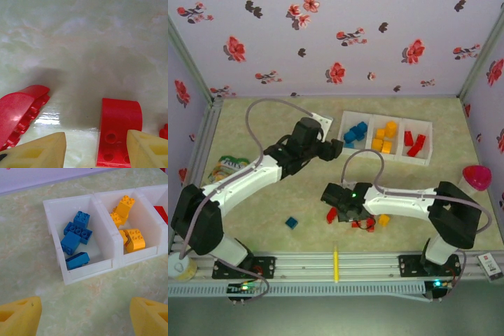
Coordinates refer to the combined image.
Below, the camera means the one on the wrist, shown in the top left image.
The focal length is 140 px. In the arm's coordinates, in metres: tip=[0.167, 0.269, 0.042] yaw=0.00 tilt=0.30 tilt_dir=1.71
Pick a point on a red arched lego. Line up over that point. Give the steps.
Red arched lego: at (119, 119)
Spot straight below the gripper: (97, 125)
Error right in the image ~ 0.017 m
Error up in the image ~ 0.008 m
Image right, in the arm's axes = (cos(yaw), sin(yaw)) = (cos(0.00), sin(0.00)) = (1.000, 0.000)
Image up, in the arm's axes = (-sin(yaw), cos(yaw)) = (0.000, 1.000)
Move = error right * image right + error up * image up = 0.017 * (1.000, 0.000) + 0.008 * (0.000, 1.000) = (0.017, 0.008) m
New position = tip + move = (0.167, 0.269) + (0.017, 0.008) = (0.184, 0.277) m
Distance to move = sqrt(0.017**2 + 0.008**2) = 0.019 m
Lined up to begin with (within 0.02 m)? 0.019 < 0.02, so yes
